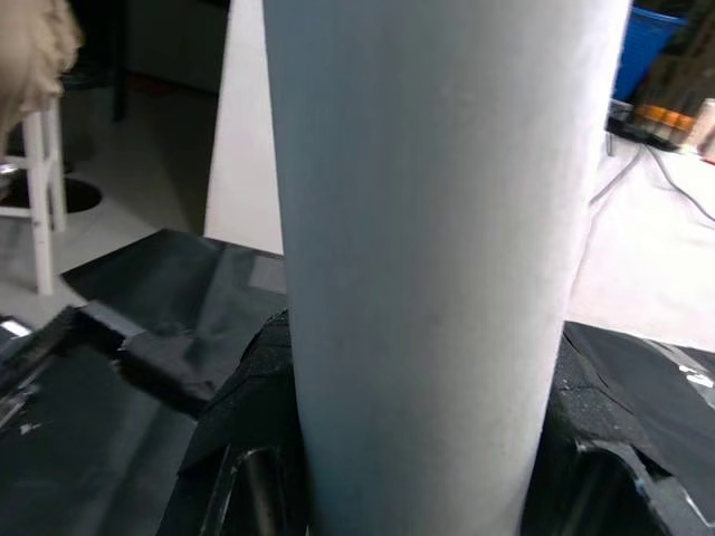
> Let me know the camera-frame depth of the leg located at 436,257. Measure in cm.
4.9cm
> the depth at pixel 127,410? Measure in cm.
27.1cm
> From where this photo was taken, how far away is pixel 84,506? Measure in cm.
22.0cm
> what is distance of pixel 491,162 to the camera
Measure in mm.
48mm
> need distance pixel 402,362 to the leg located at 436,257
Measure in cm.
1.3cm
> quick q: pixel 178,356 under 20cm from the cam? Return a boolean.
false
